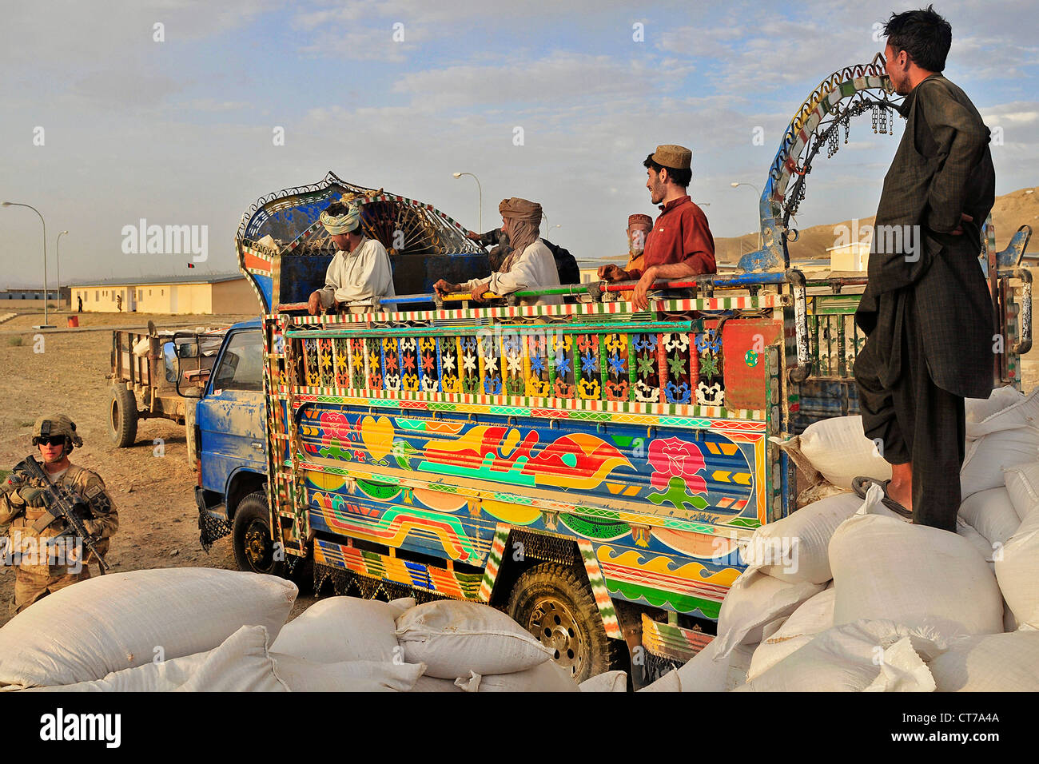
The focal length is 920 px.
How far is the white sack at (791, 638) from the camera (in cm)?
289.1
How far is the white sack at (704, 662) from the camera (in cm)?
316.8
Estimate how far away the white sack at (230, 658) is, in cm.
239.8
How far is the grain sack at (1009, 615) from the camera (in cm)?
263.3
